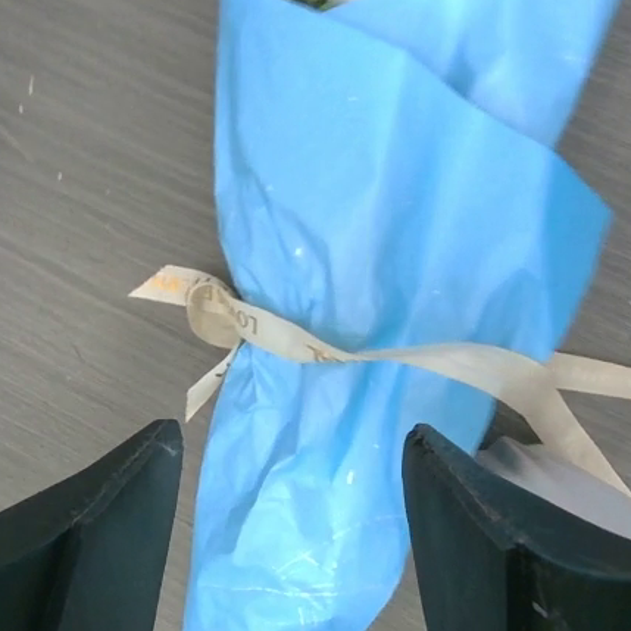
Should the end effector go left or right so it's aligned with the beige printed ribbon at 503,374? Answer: Right, judging by the image.
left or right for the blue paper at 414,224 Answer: Right.
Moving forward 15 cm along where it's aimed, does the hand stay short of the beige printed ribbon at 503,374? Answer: No
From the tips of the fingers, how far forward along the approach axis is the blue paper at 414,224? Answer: Looks like 18.3 cm.
